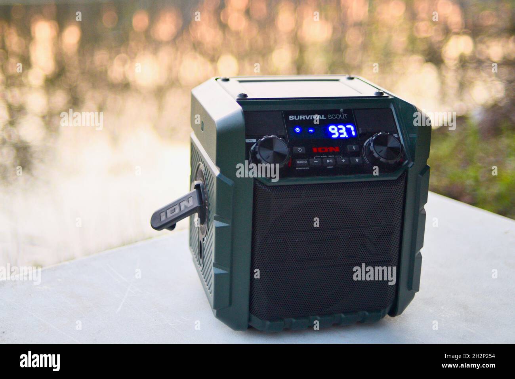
Can u tell how long the digital display is
(in mm) Answer in a sentence.
Answer:
The physical length of the digital display comes to roughly 54 millimetres.
Looking at the picture, what's the actual width of the portable radio (mm)? Answer in a sentence.
Answer:
The portable radio is roughly 204 millimetres across.
From this photo, how wide is the black mesh grille located at (324, 248) (mm)? Answer in a sentence.
Answer:
The black mesh grille located at (324, 248) is roughly 116 millimetres across.
